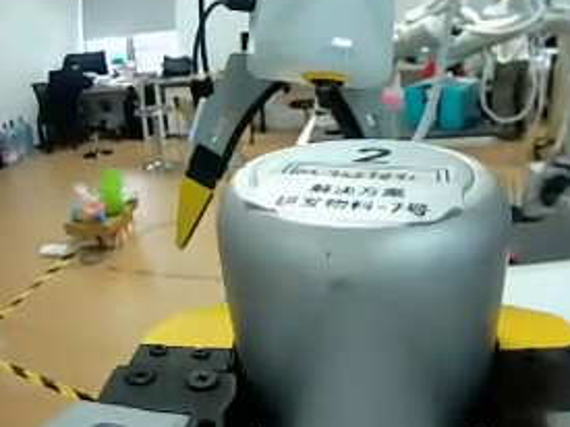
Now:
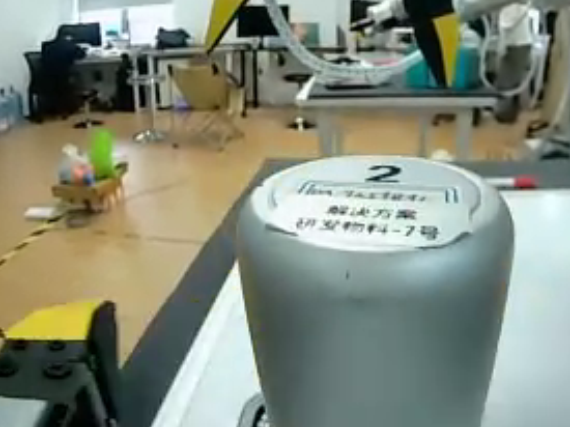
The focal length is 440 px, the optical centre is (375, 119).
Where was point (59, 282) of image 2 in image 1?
[74, 321]
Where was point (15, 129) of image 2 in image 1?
[26, 160]
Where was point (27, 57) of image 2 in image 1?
[35, 87]
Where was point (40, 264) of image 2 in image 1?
[56, 302]
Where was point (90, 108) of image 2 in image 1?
[99, 137]
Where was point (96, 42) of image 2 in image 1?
[102, 70]
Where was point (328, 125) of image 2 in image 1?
hidden
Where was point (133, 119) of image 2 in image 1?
[142, 148]
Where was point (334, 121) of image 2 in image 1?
hidden
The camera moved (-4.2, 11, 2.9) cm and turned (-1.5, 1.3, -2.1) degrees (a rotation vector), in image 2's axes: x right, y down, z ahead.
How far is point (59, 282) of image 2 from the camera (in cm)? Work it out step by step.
Match in image 1: (74, 321)
Lens distortion: too large to triangulate
Depth by eye: about 142.0 cm
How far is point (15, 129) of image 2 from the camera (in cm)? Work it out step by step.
Match in image 1: (26, 160)
Lens distortion: too large to triangulate
Depth by eye: about 365.2 cm
